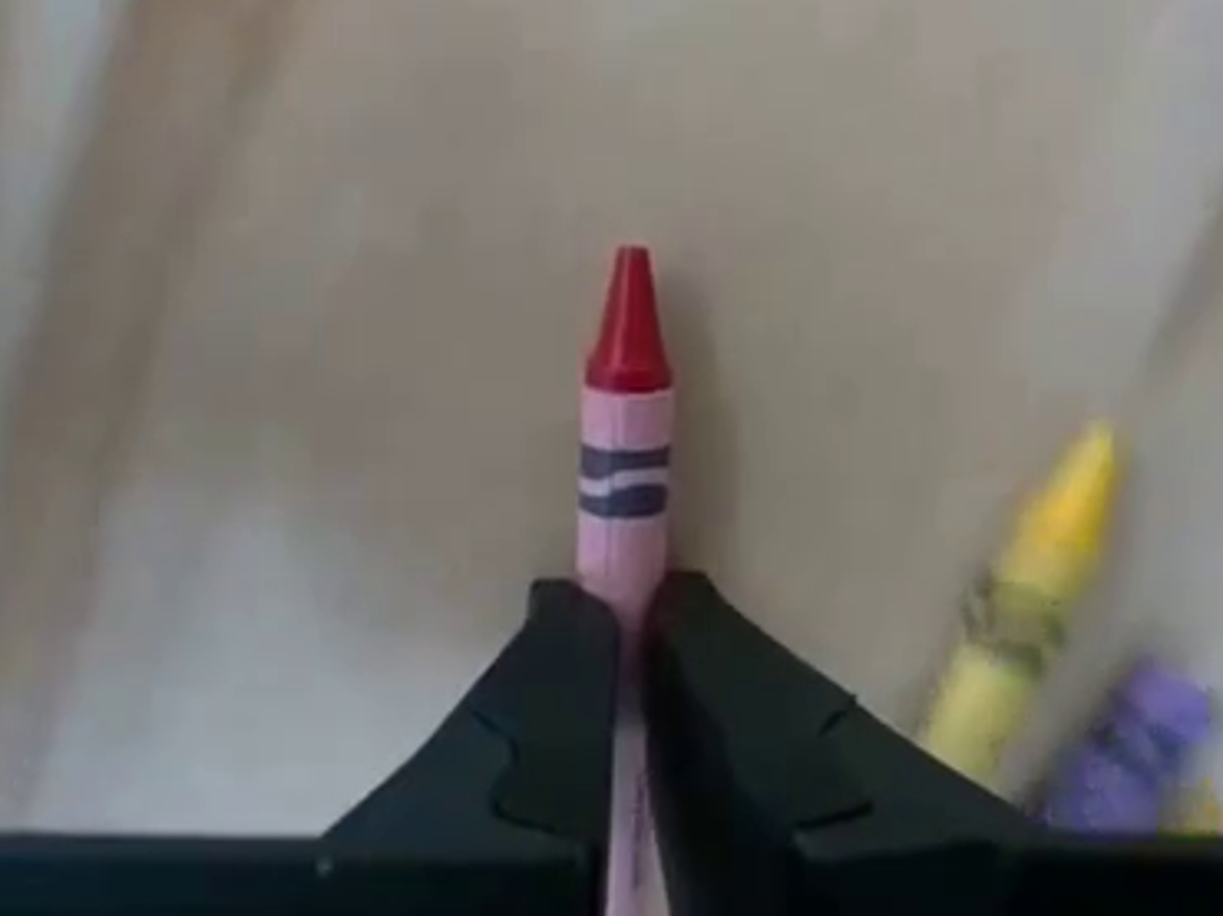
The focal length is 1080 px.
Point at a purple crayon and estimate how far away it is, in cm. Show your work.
Position in the image: (1122, 778)
Opposite edges: (1091, 734), (1181, 789)
Size in the image = √((1181 - 1091)² + (789 - 734)²) = 105 px
Physical size ≈ 1.1 cm
Depth = focal length × physical size / size in the image = 1080 × 1.1 / 105 = 11.3 cm
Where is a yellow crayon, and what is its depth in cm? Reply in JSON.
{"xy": [1039, 577], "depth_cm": 10.6}
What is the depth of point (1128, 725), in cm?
11.3
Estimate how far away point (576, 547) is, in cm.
10.2
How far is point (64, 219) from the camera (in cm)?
9.3
